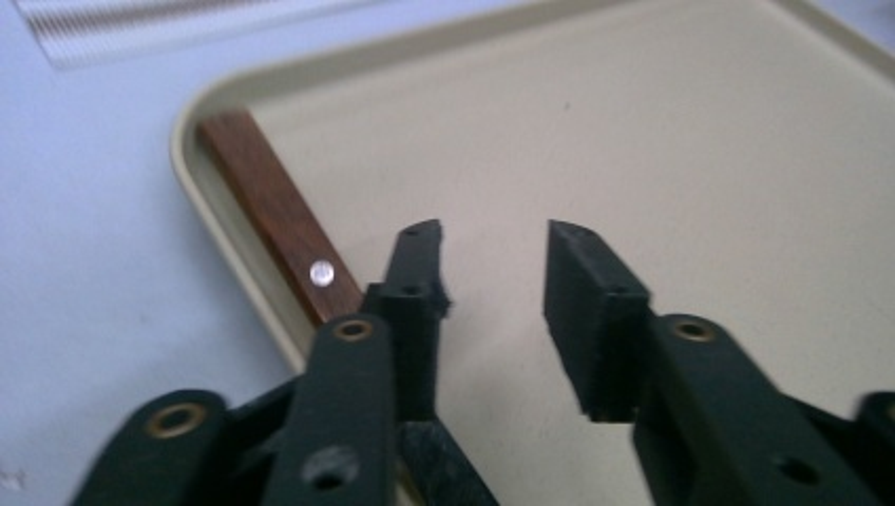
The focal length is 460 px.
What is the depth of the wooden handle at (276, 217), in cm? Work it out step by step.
True size ≈ 1.4 cm
Edges: (256, 230), (305, 200)
Size in the image = √((305 − 256)² + (230 − 200)²) = 57 px
Distance = focal length × true size ÷ size in the image = 460 × 1.4 ÷ 57 = 11.3 cm
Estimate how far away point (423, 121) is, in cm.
16.5
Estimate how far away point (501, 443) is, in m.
0.117
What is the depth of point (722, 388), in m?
0.053
